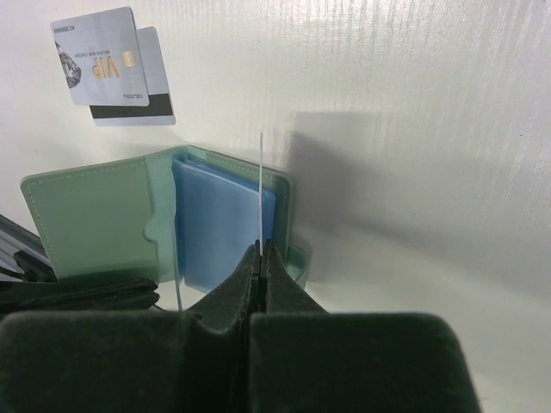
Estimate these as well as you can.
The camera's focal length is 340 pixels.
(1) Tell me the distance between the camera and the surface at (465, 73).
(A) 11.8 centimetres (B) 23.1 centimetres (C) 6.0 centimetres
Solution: A
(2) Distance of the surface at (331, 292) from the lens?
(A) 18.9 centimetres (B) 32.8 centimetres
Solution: A
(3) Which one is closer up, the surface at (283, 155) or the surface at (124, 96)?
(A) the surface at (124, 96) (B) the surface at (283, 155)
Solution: B
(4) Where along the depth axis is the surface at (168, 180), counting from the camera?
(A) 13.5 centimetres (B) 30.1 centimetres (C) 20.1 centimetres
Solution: C
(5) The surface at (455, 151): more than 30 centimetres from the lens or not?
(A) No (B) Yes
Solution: A
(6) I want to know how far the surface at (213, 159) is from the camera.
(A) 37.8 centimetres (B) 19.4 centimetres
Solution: B
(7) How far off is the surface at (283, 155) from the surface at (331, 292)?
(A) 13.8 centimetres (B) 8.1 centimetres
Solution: B
